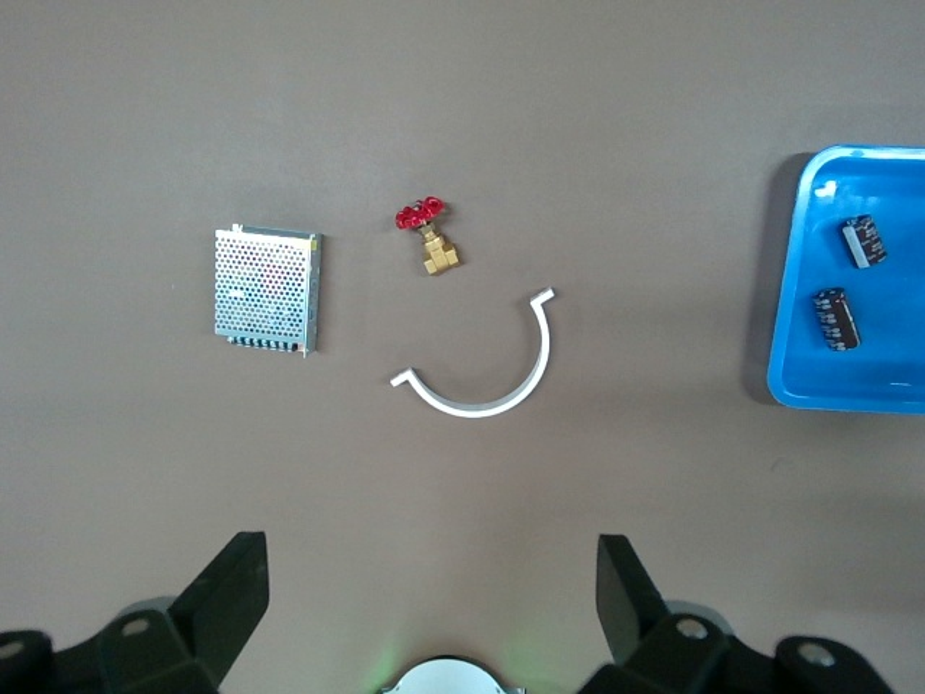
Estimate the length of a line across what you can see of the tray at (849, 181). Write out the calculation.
Actual size ≈ 26.6 cm
Edge pixels: (846, 146), (846, 409)
Size in pixels = 409 - 146 = 263 px
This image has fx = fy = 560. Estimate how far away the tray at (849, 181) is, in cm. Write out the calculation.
Distance = focal length × actual size / size in pixels = 560 × 26.6 / 263 = 56.6 cm
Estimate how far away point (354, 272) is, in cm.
60.9
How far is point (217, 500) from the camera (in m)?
0.675
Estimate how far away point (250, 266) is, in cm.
57.9
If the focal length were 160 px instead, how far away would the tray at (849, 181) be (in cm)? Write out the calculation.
Distance = focal length × actual size / size in pixels = 160 × 26.6 / 263 = 16.2 cm
